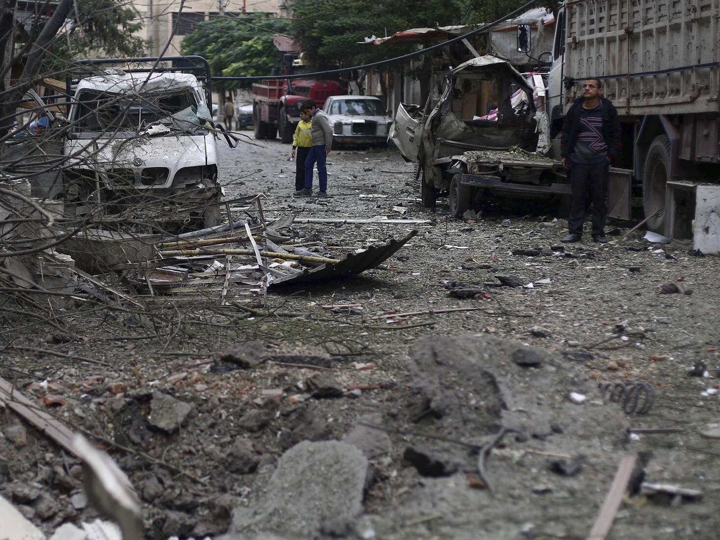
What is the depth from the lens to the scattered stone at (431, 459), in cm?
436.7
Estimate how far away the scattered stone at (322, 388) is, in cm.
544.9
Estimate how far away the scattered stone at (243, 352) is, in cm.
615.6
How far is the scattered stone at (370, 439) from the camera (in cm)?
469.1
